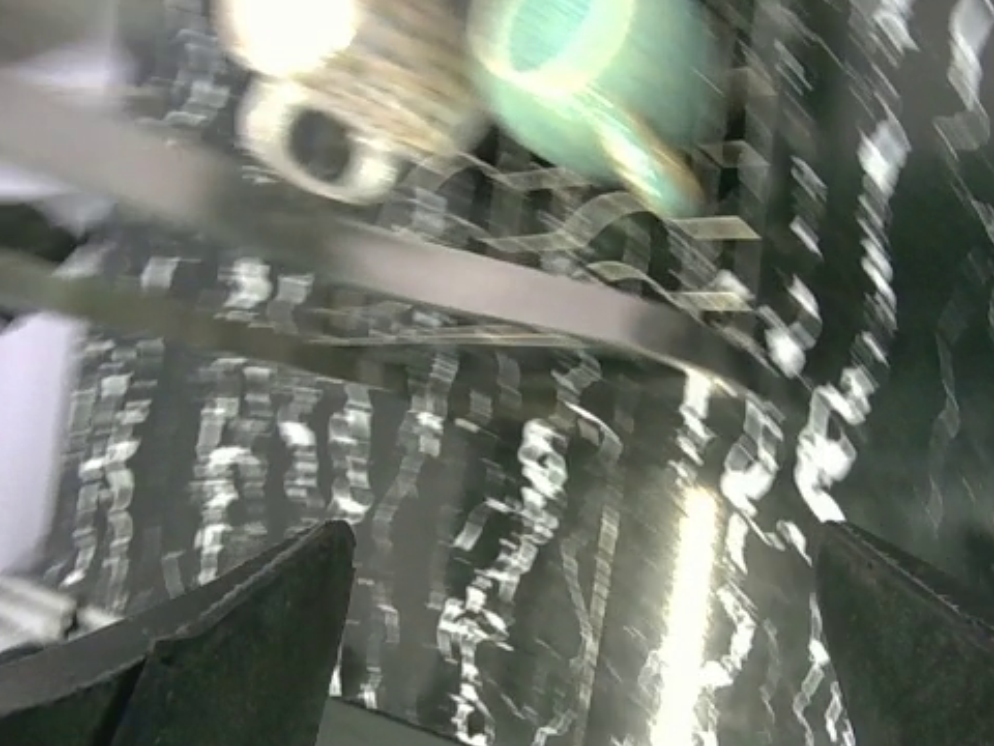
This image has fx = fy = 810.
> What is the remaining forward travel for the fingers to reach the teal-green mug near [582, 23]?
Around 27.3 centimetres
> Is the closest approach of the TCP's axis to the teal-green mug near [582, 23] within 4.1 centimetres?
Yes
